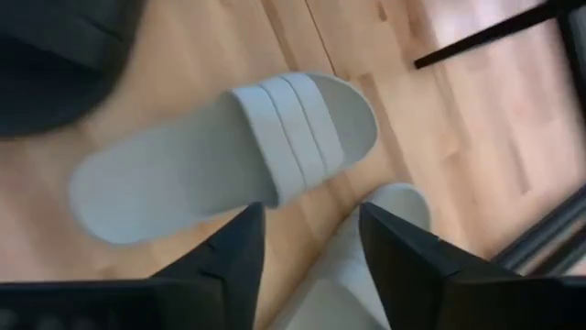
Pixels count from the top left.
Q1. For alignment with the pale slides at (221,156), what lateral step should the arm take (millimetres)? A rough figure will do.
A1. Left: 72 millimetres.

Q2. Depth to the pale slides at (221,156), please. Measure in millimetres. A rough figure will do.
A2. 254 millimetres.

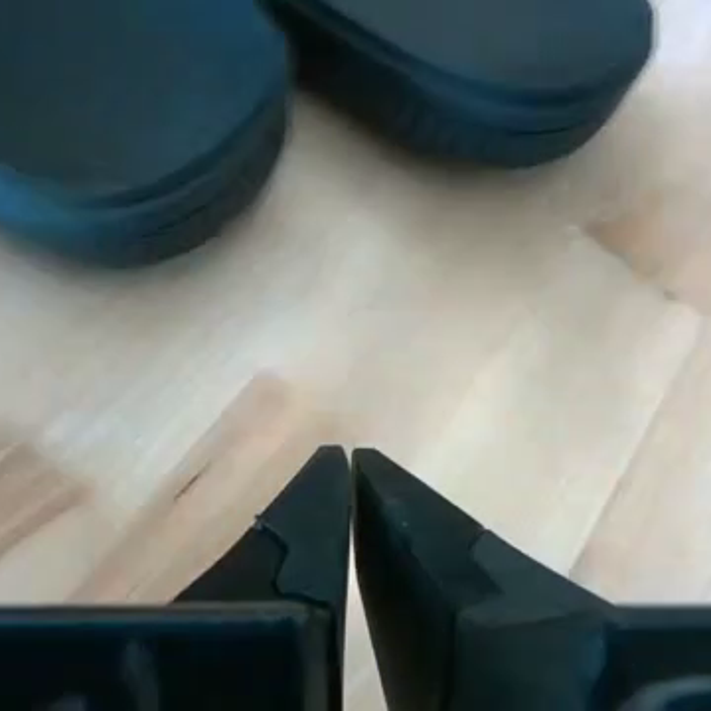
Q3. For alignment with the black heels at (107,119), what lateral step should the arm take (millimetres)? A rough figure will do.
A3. Left: 51 millimetres.

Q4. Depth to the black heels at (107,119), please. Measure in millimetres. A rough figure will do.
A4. 143 millimetres.

